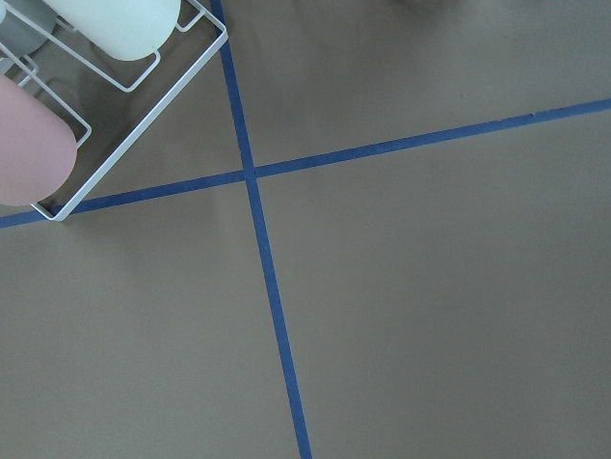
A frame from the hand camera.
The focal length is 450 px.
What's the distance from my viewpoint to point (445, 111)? 41.0 centimetres.
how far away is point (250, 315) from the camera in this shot 39.2 centimetres.
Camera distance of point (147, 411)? 38.3 centimetres.
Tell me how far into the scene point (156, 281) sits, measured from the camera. 39.1 centimetres.
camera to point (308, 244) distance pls 39.8 centimetres.
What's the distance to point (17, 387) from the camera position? 38.1 centimetres.
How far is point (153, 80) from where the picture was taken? 40.0 centimetres.
